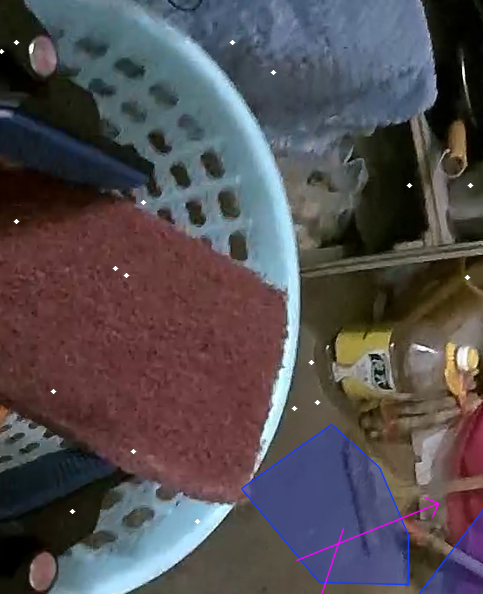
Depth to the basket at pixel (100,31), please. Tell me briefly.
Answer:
Around 206 mm.
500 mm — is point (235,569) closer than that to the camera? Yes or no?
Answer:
No
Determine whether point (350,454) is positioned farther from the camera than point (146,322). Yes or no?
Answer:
Yes
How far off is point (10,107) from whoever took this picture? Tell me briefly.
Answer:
Close to 73 mm.
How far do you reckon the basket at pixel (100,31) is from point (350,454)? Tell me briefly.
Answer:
My estimate is 1108 mm.
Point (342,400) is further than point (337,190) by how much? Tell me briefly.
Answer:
My estimate is 183 mm.
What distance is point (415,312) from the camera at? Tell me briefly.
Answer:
Somewhere near 1070 mm.
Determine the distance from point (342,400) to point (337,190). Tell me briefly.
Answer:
About 472 mm apart.
